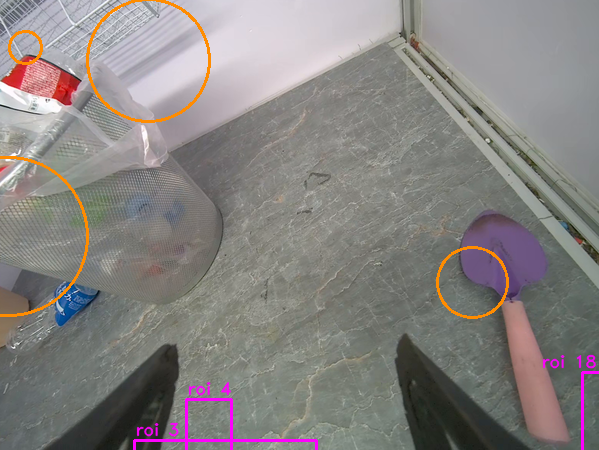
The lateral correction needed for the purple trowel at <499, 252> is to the right.
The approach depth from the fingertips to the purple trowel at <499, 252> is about 16.2 cm.
